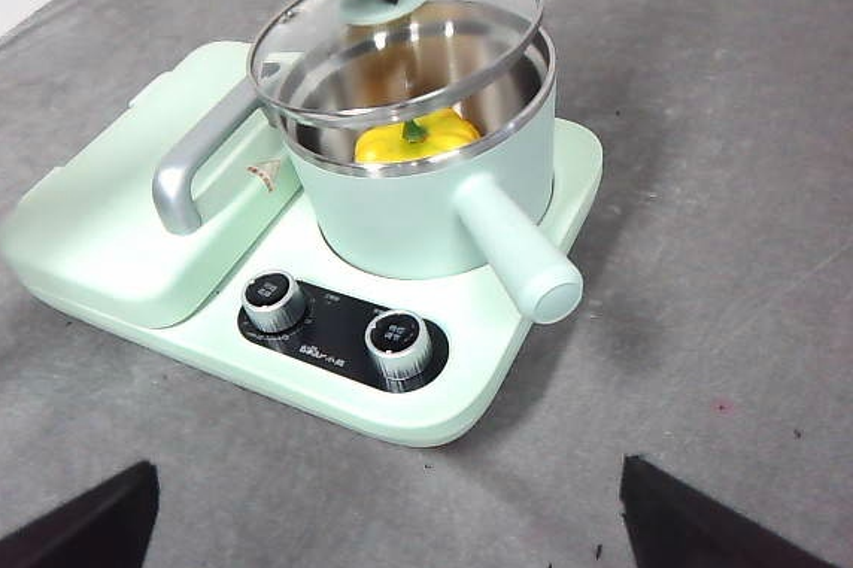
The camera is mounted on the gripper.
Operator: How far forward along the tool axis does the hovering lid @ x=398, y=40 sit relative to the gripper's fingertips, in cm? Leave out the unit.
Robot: 27.1
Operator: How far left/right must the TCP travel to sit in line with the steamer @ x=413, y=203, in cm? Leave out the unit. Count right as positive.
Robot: 1.3
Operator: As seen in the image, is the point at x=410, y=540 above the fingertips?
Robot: no
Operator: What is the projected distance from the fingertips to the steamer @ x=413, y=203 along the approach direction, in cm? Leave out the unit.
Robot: 24.2
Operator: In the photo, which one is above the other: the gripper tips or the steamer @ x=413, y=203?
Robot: the steamer @ x=413, y=203
